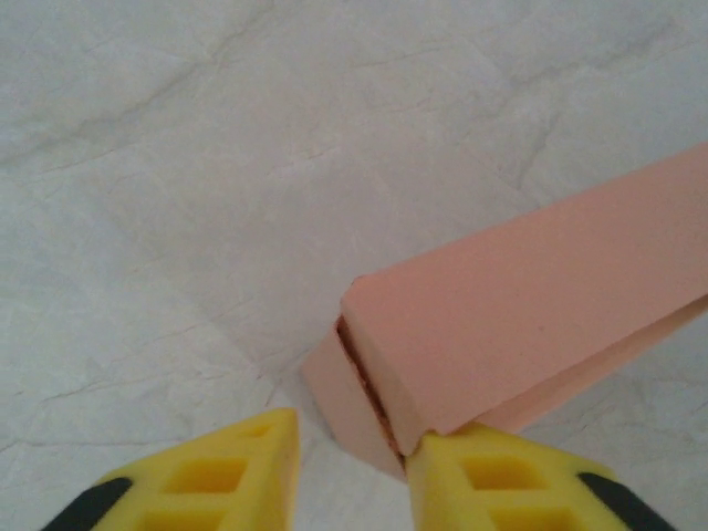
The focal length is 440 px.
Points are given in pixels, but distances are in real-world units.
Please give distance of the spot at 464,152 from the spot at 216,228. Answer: 13.8 cm.
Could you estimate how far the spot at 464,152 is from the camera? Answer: 23.9 cm.
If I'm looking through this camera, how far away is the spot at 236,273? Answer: 19.6 cm.
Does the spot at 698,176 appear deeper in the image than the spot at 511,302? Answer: Yes.
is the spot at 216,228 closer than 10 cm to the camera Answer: No.
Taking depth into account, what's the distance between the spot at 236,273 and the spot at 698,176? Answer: 16.9 cm.
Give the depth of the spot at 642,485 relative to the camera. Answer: 20.9 cm.
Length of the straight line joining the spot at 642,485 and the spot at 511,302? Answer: 18.8 cm.
